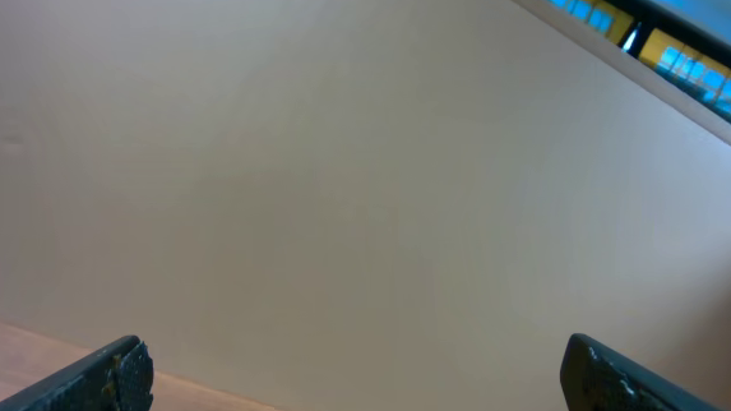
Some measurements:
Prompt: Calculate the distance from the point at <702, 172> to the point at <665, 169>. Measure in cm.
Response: That's roughly 8.0 cm.

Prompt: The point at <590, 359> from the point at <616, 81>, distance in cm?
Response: I'd say 75.1 cm.

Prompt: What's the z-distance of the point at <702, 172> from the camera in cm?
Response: Maybe 74.9 cm.

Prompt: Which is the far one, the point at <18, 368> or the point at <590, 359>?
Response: The point at <18, 368> is more distant.

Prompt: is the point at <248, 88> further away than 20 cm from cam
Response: yes

